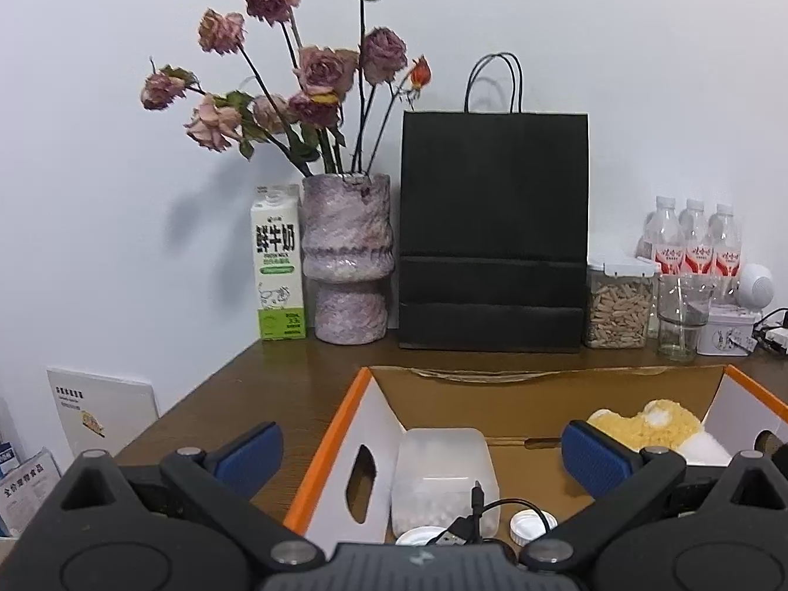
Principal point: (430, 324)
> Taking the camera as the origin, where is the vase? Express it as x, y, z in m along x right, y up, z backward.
(-0.103, 0.141, -0.568)
